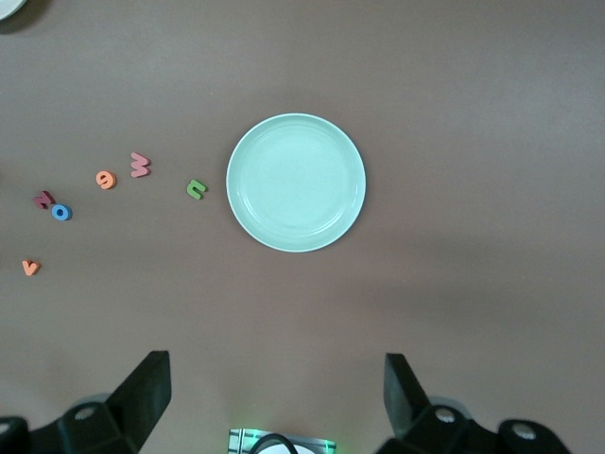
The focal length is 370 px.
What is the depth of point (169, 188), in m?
0.55
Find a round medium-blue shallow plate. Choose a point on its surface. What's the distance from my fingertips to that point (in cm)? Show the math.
Where the fingertips would meet: pixel (280, 361), depth ≈ 16.4 cm
Round medium-blue shallow plate: pixel (295, 170), depth ≈ 53.7 cm
Ahead = object depth - fingertip depth = 53.7 - 16.4 = 37.3 cm
Right of the fingertips ≈ -0.3 cm
Down from the fingertips ≈ -14.4 cm
Straight-line distance = √(ahead² + right² + down²) = √(37.3² + (-0.3)² + (-14.4)²) = 40.0 cm
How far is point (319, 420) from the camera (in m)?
0.65
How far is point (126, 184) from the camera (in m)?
0.56
